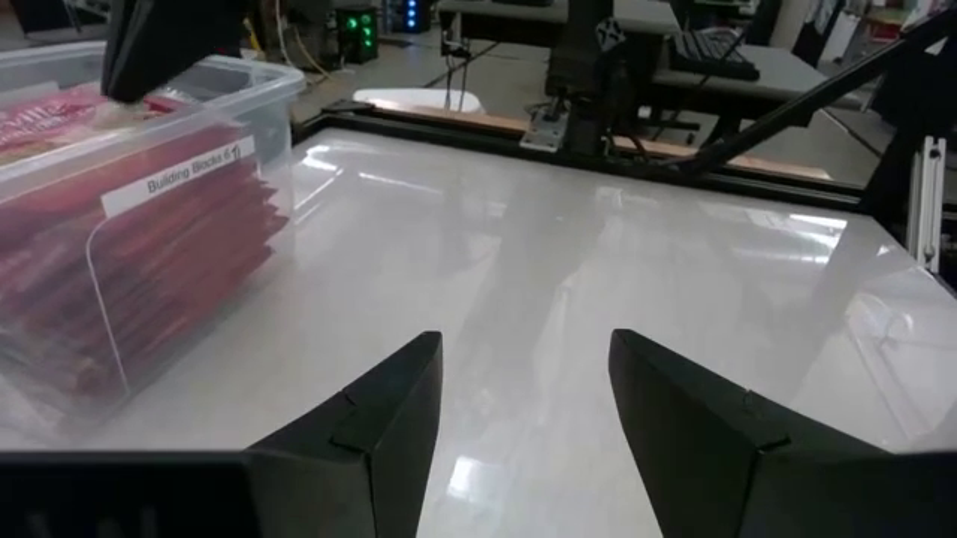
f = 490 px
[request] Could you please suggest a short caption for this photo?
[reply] Robot gripper above a glossy white tabletop
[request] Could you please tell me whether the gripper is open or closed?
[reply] Open
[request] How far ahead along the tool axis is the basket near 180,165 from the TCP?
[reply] 17.4 cm
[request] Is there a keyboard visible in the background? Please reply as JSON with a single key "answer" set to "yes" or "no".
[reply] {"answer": "yes"}
